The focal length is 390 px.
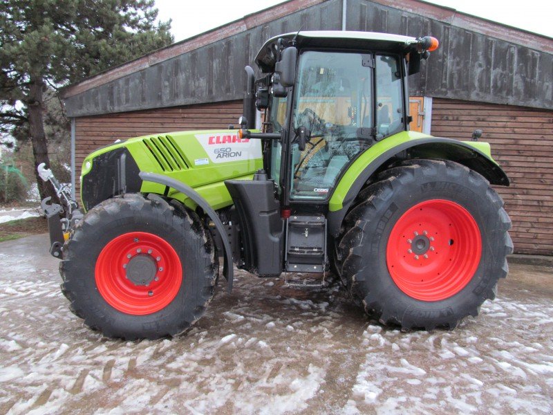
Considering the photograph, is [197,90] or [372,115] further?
[197,90]

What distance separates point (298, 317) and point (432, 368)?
119cm

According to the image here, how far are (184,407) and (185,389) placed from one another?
6.1 inches

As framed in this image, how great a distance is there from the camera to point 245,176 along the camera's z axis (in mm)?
3490

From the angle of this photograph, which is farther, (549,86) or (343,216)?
(549,86)

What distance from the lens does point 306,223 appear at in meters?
3.25

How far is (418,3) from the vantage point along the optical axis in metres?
6.30

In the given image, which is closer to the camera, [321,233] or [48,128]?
[321,233]

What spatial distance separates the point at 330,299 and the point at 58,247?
2.49m

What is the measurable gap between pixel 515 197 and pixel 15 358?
7181 millimetres

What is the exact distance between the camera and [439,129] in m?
6.67

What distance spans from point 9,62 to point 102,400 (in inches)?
306

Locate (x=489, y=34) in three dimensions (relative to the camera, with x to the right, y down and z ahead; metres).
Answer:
(3.39, -2.74, 6.25)

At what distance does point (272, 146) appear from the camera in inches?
137

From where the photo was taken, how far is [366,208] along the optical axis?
307cm

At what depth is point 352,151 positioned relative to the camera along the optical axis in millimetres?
3326

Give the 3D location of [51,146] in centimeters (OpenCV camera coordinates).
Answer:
(-849, -228, 1486)

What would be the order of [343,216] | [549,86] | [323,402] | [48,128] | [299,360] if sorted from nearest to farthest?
[323,402] → [299,360] → [343,216] → [549,86] → [48,128]

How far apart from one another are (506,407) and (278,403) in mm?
1280

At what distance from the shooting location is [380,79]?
331 cm

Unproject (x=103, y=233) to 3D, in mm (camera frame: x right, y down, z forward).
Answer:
(-1259, 189, 2865)

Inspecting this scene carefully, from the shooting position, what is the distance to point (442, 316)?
10.2 ft

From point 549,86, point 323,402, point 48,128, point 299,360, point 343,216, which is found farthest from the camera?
point 48,128
